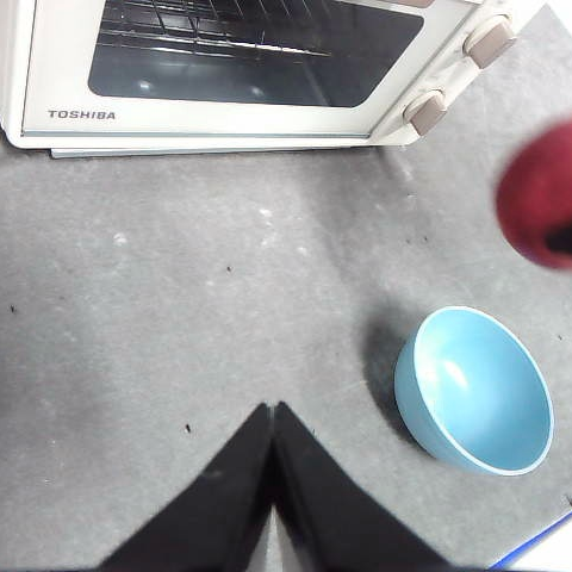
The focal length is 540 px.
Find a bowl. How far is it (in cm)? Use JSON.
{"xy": [476, 389], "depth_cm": 43.1}
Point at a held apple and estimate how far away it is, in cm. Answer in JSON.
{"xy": [563, 184], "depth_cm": 22.7}
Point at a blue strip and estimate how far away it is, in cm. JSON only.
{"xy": [536, 541], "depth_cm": 40.5}
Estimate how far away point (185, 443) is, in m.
0.325
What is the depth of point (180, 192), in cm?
41.5
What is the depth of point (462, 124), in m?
0.651
